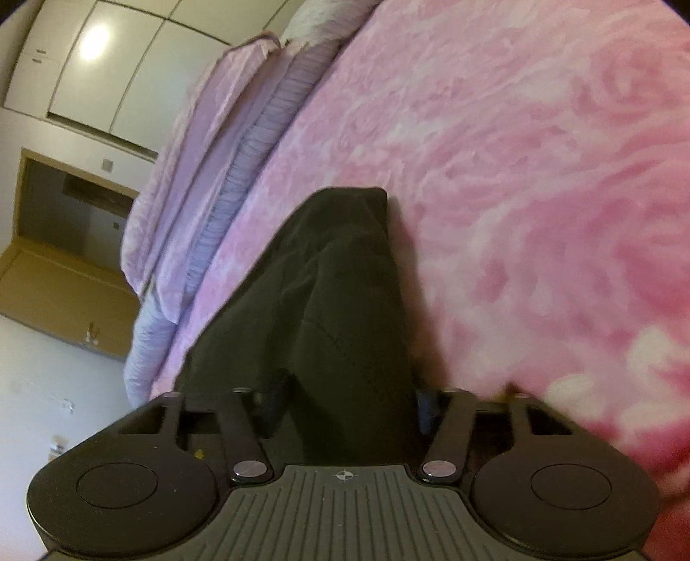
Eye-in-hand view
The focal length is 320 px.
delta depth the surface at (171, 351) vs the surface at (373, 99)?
~592mm
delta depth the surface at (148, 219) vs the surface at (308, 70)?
~123mm
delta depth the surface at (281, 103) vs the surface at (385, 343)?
~451mm
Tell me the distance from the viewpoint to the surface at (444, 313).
~143mm
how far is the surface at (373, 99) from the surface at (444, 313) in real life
~293mm
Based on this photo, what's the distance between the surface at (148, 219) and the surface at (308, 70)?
~508mm
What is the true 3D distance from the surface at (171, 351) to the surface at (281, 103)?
~785mm
